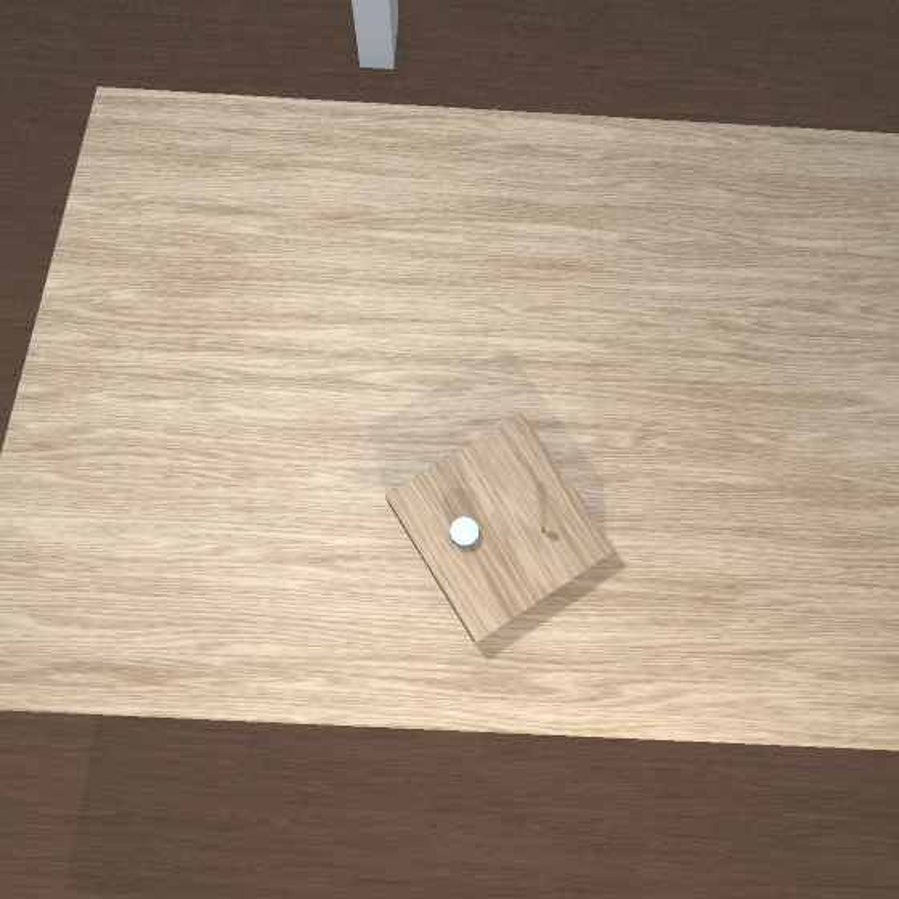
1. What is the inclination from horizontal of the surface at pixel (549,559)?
Around 0°
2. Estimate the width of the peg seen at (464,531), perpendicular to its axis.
Around 2.1 centimetres
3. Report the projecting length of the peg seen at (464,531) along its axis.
Around 1.2 centimetres
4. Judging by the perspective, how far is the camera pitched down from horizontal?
Around 73°
